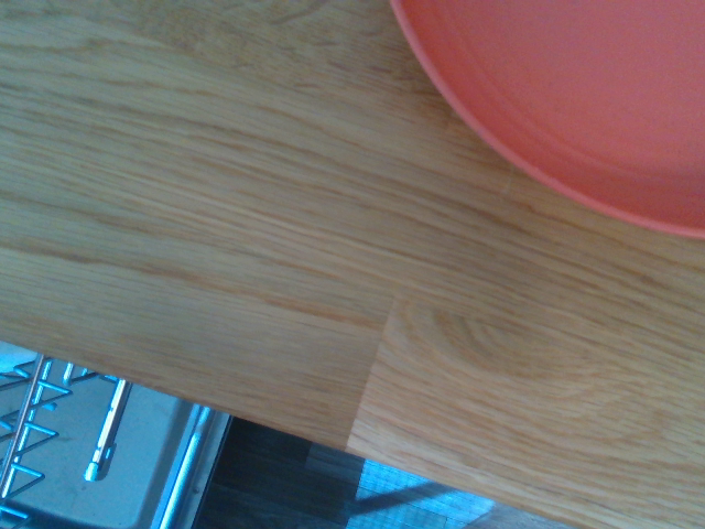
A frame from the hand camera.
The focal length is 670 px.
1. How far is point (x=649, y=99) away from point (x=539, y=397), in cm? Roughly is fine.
Close to 10 centimetres.
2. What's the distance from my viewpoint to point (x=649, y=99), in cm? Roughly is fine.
About 20 centimetres.
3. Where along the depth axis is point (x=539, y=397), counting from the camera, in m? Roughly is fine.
Estimated at 0.21 metres.
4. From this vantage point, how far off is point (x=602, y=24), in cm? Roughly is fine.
About 20 centimetres.
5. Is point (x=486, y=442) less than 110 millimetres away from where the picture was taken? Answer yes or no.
no
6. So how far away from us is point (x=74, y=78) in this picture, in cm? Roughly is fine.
22 centimetres or so.
